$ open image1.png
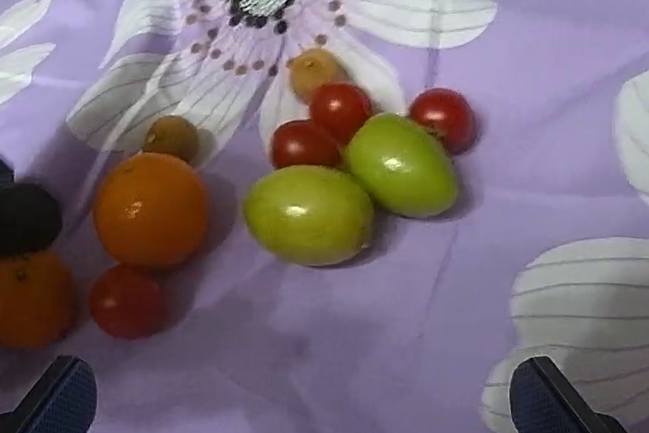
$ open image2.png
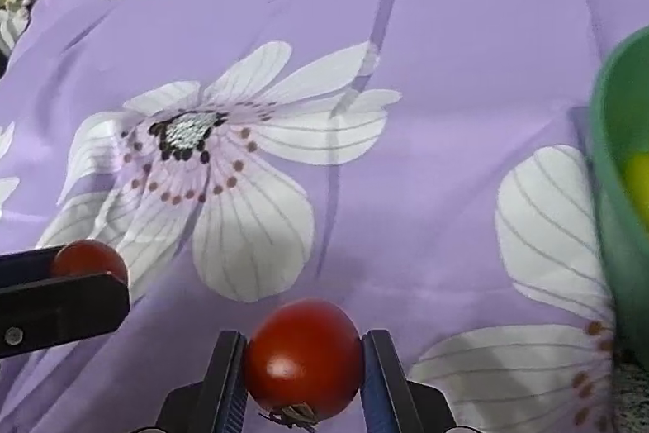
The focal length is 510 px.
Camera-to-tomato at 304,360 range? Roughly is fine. 11 centimetres
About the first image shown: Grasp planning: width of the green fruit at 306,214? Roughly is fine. 5 centimetres
